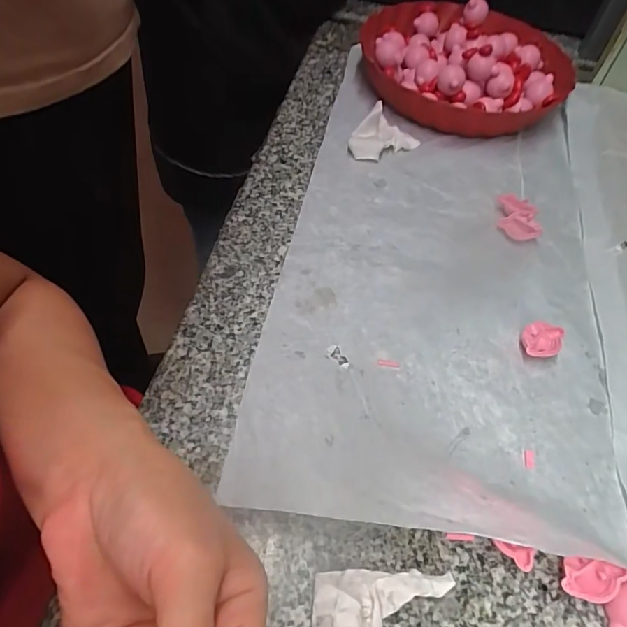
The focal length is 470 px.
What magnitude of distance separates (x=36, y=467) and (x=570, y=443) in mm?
320

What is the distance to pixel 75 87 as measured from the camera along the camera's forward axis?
34.6 centimetres

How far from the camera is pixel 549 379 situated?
34.8 cm

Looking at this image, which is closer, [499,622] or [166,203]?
[499,622]

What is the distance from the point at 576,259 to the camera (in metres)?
0.425

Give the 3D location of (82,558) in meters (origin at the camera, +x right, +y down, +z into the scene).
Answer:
(-0.083, 0.088, 0.167)

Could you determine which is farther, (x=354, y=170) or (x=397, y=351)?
(x=354, y=170)

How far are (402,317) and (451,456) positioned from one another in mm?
114

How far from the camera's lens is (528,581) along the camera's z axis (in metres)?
0.267

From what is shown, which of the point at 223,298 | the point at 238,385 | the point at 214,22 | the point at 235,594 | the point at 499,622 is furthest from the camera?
the point at 214,22

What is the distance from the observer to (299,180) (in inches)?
18.23

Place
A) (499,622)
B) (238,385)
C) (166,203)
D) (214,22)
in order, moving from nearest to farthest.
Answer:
(499,622) → (238,385) → (214,22) → (166,203)

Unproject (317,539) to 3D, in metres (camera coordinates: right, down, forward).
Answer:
(0.003, 0.134, 0.273)

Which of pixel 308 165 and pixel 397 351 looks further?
pixel 308 165

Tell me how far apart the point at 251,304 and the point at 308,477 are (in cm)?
15.2

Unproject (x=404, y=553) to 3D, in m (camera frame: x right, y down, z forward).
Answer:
(0.054, 0.142, 0.272)

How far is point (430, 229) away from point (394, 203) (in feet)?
0.150

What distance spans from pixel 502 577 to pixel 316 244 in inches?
10.98

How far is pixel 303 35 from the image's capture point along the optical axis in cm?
82.1

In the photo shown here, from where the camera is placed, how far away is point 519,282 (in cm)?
39.2

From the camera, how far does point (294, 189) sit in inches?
17.94

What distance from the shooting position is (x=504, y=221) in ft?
1.446

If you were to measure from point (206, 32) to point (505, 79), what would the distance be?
452 millimetres
